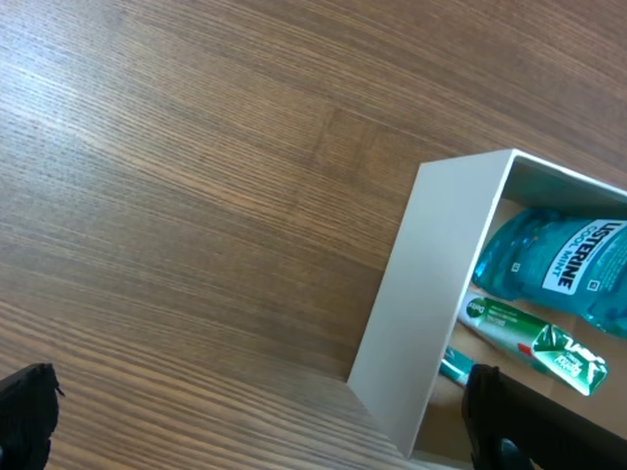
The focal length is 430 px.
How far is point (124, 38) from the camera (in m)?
0.30
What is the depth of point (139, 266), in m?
0.31
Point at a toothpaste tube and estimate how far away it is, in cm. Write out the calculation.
Location: (537, 341)
Opposite edges: (522, 358), (543, 321)
Size in pixels = √((543 - 522)² + (358 - 321)²) = 43 px
Real size ≈ 2.6 cm
Distance from the camera = focal length × real size / size in pixels = 430 × 2.6 / 43 = 26.0 cm
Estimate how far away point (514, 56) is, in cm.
33.7
